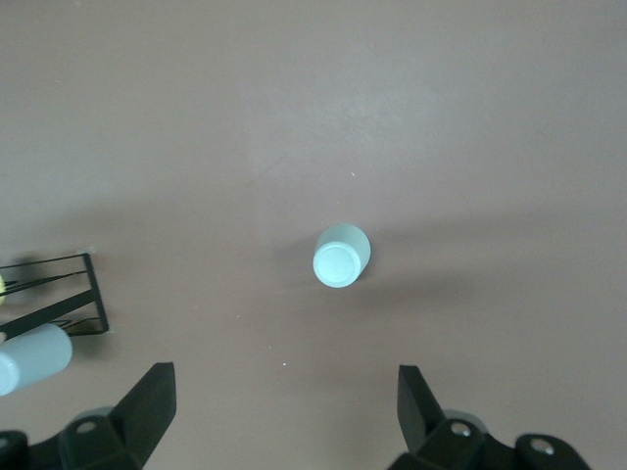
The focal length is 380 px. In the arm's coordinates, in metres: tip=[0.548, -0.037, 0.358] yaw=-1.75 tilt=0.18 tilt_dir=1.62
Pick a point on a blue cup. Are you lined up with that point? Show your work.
Blue cup: at (343, 249)
Where the gripper would land: (346, 250)
Gap right in the image ≈ -0.003 m
Gap up in the image ≈ 0.001 m
Image right, in the arm's axes = (cos(yaw), sin(yaw)) = (cos(-1.75), sin(-1.75)) = (-0.178, -0.984)
Image up, in the arm's axes = (-sin(yaw), cos(yaw)) = (0.984, -0.178)
Move = gap right × image right + gap up × image up = -0.003 × (-0.178, -0.984) + 0.001 × (0.984, -0.178) = (0.002, 0.003) m
Goal = tip + move = (0.548, -0.037) + (0.002, 0.003) = (0.550, -0.034) m
Length of the move = √(0.002² + 0.003²) = 0.004 m
Lined up (within 0.02 m)? 0.004 < 0.02, so yes
